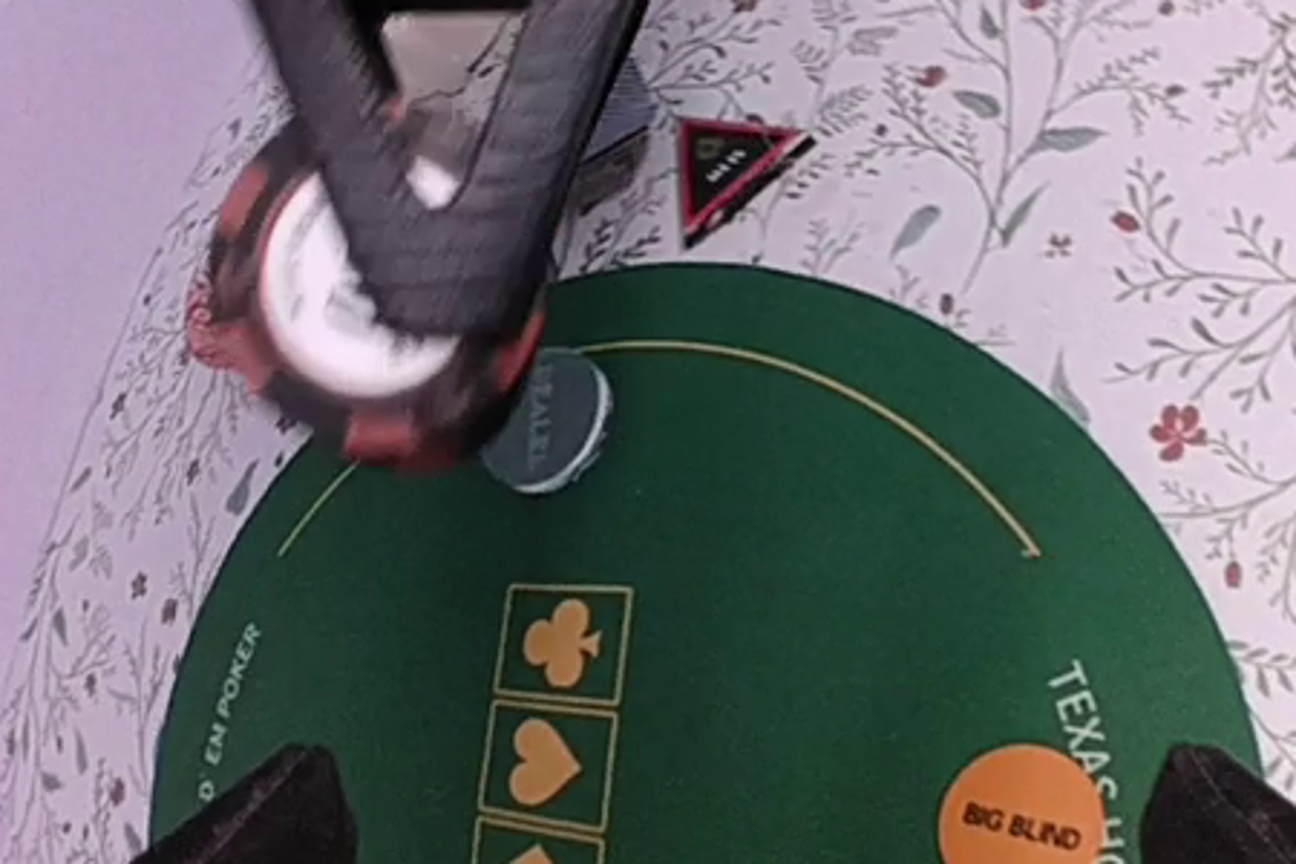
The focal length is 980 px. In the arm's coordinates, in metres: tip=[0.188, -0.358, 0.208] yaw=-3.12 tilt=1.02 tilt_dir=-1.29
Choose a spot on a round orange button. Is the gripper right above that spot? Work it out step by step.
Round orange button: pixel (1023, 810)
Spot straight below the gripper: (1015, 812)
Error right in the image ≈ 0.002 m
Error up in the image ≈ 0.000 m
Image right, in the arm's axes = (cos(yaw), sin(yaw)) = (cos(-3.12), sin(-3.12)) = (-1.000, -0.022)
Image up, in the arm's axes = (-sin(yaw), cos(yaw)) = (0.022, -1.000)
Move = error right · image right + error up · image up = 0.002 · (-1.000, -0.022) + 0.000 · (0.022, -1.000) = (-0.002, 0.000) m
Goal = tip + move = (0.188, -0.358) + (-0.002, 0.000) = (0.186, -0.358) m
Length of the move = √((-0.002)² + 0.000²) = 0.002 m
Lined up (within 0.02 m)? 0.002 < 0.02, so yes
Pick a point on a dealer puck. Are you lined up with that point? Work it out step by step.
Dealer puck: pixel (551, 442)
Spot straight below the gripper: (1015, 812)
Error right in the image ≈ -0.165 m
Error up in the image ≈ 0.144 m
Image right, in the arm's axes = (cos(yaw), sin(yaw)) = (cos(-3.12), sin(-3.12)) = (-1.000, -0.022)
Image up, in the arm's axes = (-sin(yaw), cos(yaw)) = (0.022, -1.000)
Move = error right · image right + error up · image up = -0.165 · (-1.000, -0.022) + 0.144 · (0.022, -1.000) = (0.168, -0.140) m
Goal = tip + move = (0.188, -0.358) + (0.168, -0.140) = (0.356, -0.498) m
Length of the move = √(0.168² + (-0.140)²) = 0.219 m
Lined up (within 0.02 m)? 0.219 ≥ 0.02, so no
